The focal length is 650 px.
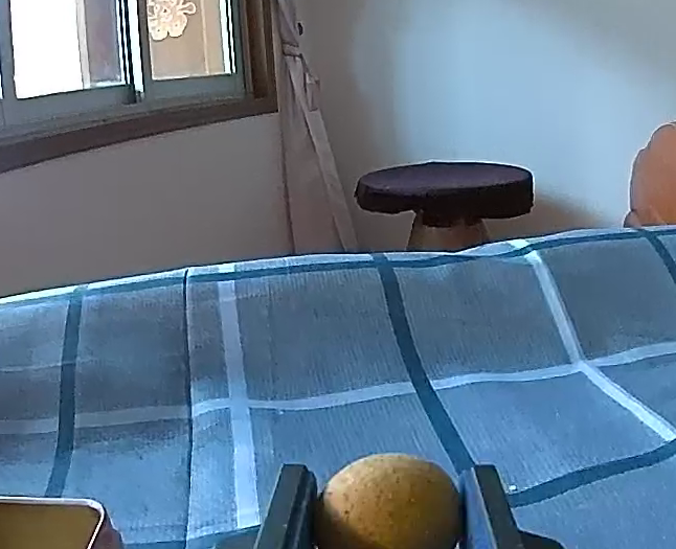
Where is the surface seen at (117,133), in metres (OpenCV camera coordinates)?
(-0.598, -0.387, 1.650)

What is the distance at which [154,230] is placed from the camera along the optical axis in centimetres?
183.0

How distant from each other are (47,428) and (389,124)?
2.45 metres

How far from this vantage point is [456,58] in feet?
8.09

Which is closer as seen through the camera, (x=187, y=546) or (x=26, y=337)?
(x=187, y=546)

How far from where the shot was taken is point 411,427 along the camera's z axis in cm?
33.1

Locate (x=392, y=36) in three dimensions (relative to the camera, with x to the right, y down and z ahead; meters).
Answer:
(0.215, -0.987, 2.525)

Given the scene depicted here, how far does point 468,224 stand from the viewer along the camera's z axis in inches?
86.09

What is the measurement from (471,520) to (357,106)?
2674mm

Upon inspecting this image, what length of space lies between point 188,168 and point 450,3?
125.6 centimetres

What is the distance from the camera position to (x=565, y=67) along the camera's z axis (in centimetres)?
231.9

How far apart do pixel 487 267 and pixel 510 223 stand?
218.8 centimetres

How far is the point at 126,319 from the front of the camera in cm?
39.6

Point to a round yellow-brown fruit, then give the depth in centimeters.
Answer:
(388, 521), 10.3 centimeters

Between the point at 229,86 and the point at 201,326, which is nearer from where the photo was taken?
the point at 201,326

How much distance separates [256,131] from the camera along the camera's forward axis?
7.735 feet

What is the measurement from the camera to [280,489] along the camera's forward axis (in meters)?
0.11

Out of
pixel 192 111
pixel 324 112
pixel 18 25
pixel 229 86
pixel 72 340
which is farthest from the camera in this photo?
pixel 324 112
